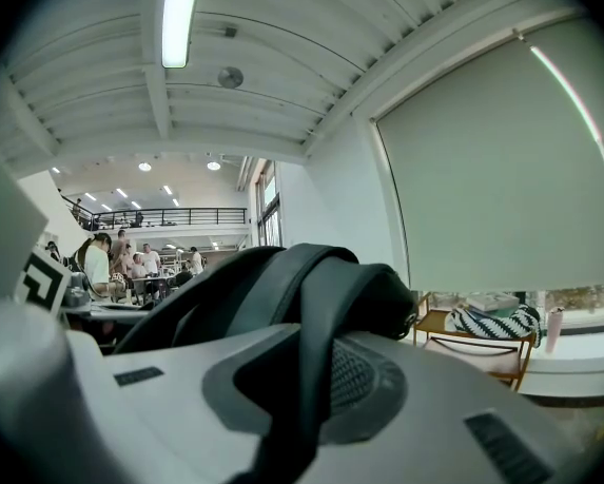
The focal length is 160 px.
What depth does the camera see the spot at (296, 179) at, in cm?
Approximately 270.0 centimeters.
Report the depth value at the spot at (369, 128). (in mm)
Approximately 1372 millimeters.
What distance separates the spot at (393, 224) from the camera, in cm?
Approximately 125.0 centimeters.
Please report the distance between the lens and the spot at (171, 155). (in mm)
Approximately 5037 millimeters.
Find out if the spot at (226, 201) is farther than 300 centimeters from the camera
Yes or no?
Yes.
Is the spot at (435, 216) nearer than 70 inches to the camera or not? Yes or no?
Yes.
